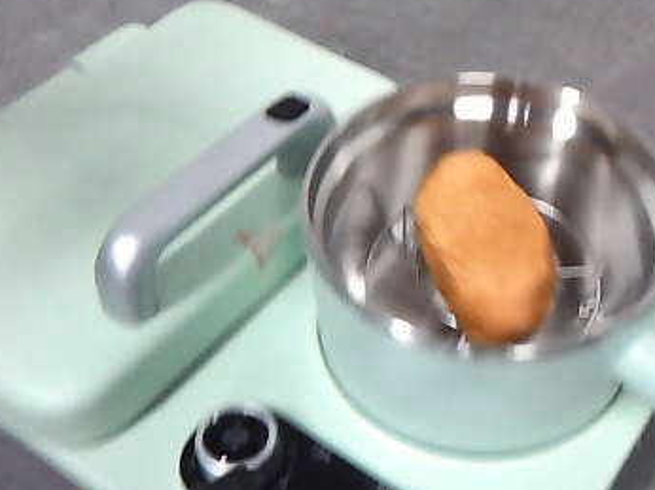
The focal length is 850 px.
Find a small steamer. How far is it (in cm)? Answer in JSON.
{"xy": [460, 394], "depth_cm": 32.6}
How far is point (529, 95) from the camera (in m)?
0.383
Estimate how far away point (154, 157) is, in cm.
42.4
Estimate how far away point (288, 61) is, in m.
0.475
